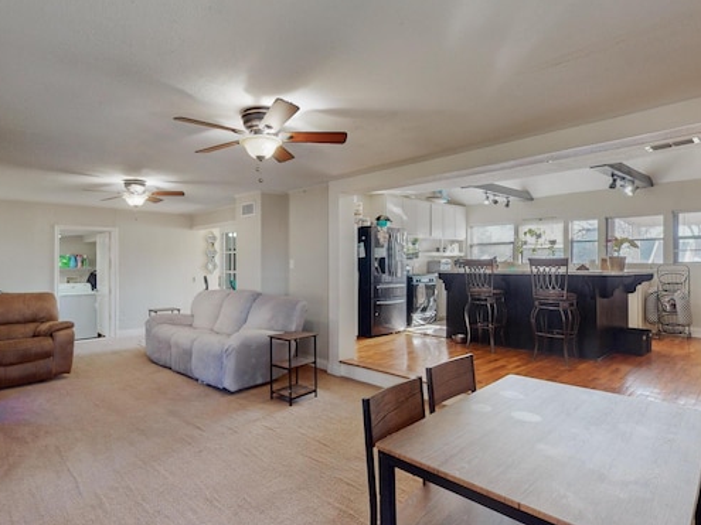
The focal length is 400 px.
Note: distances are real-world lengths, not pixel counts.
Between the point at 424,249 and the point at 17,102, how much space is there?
21.5 feet

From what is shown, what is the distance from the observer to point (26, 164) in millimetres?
4143

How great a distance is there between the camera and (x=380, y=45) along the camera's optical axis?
186 centimetres

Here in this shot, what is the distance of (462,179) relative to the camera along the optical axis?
13.3 ft

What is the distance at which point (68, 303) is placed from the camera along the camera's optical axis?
7364 mm

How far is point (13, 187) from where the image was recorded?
5.32 meters

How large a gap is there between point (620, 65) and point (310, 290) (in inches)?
154

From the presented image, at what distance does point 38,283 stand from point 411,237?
624 cm

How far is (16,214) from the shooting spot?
6.41m

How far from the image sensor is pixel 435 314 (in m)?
7.61

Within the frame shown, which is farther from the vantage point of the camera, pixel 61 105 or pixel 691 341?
pixel 691 341

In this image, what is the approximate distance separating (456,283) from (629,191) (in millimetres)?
3108

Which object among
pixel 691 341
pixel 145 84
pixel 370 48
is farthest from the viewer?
pixel 691 341

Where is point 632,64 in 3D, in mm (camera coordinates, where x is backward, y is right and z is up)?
(-1990, 1432, 1006)

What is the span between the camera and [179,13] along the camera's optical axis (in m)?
1.64

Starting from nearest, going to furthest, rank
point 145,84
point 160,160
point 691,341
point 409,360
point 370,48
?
point 370,48, point 145,84, point 160,160, point 409,360, point 691,341

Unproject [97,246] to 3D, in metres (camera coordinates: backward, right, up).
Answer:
(-7.78, -4.78, 0.29)

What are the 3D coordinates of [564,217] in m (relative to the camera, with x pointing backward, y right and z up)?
(-7.35, 3.99, 0.84)

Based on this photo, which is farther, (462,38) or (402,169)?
(402,169)

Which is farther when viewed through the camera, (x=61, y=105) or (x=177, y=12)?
(x=61, y=105)

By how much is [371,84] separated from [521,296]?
3.86 m

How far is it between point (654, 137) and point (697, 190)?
465 cm

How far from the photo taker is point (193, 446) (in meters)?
2.96
